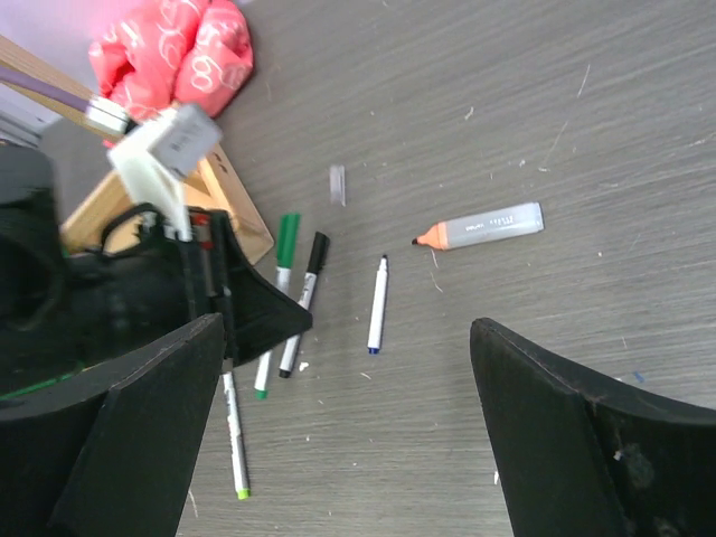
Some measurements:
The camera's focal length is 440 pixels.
the point at <653, 143> z-depth: 31 cm
the point at <461, 365> depth value: 34 cm
range to the point at <687, 20>: 32 cm
